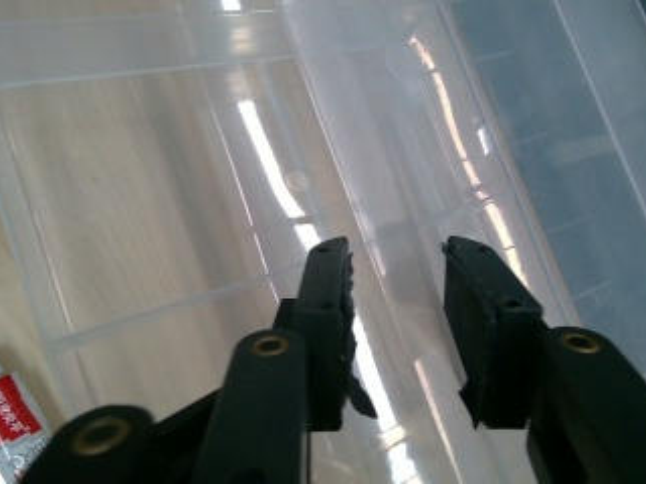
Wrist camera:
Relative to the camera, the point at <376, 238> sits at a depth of 29 cm.
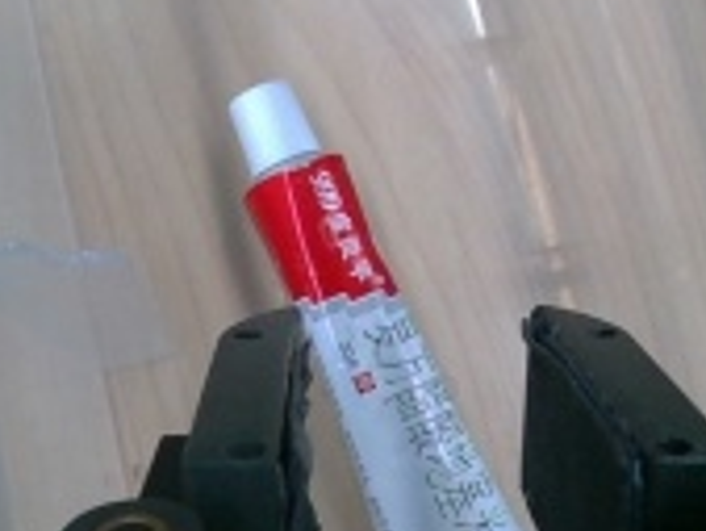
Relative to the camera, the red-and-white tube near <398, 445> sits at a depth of 16 cm.
